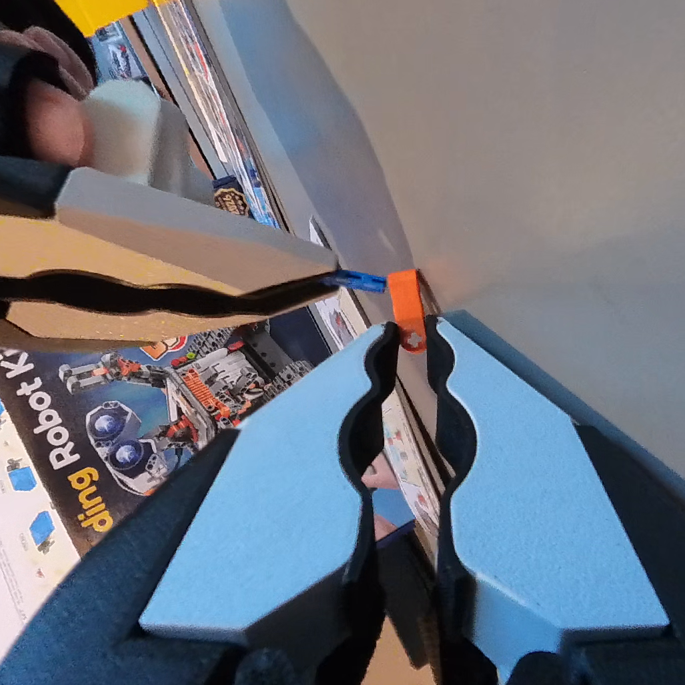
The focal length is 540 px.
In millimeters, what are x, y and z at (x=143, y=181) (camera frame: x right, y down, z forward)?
(-48, -39, 146)

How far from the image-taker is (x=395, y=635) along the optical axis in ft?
1.748

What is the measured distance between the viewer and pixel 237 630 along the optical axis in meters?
0.064

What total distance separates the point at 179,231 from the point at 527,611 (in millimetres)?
114

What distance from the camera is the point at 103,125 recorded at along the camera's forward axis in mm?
157

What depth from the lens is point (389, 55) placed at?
112mm

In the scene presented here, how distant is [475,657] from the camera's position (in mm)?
392

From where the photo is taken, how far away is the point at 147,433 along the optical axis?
1.362 ft

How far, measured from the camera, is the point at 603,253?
0.074 meters

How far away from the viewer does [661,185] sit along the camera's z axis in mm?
59

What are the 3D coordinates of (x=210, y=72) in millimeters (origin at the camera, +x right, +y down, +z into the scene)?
(-69, -150, 325)

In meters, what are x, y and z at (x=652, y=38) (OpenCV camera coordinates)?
(0.032, -0.031, 0.053)

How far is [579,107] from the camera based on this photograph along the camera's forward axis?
66 mm
